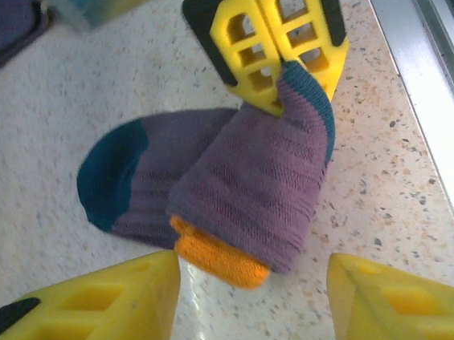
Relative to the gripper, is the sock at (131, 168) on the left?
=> Yes
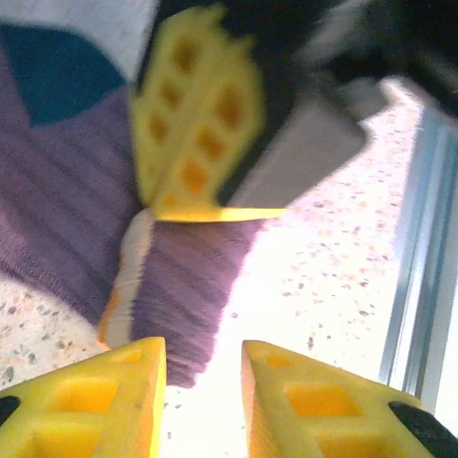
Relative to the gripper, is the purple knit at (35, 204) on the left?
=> Yes
